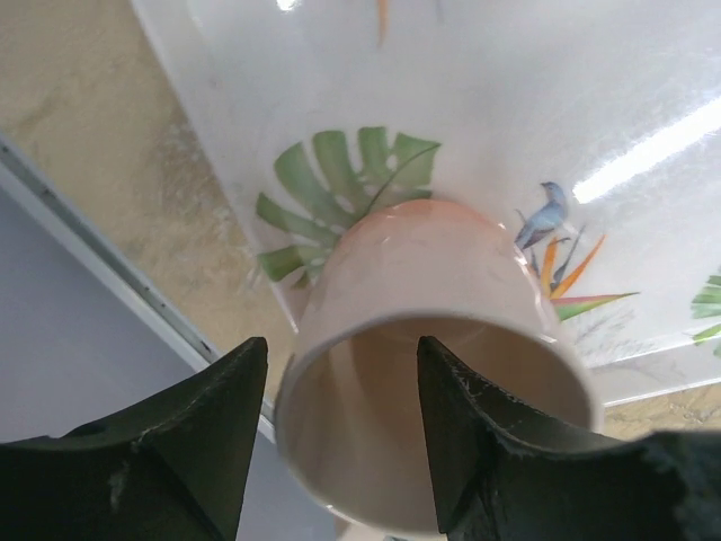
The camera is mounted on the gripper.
**Question:** Would you say the cup at column 424, row 267 is less than 78 millimetres from the gripper's fingertips?
**Answer:** Yes

**Question:** Test item: indicate whether the leaf-patterned tray at column 567, row 121 is located left or right of the gripper.
**Answer:** Right

**Question:** Along the direction of approach, how far does the leaf-patterned tray at column 567, row 121 lie ahead of the tips in mm? Roughly is fine. Spell it out.
**Answer:** Sixty-nine millimetres

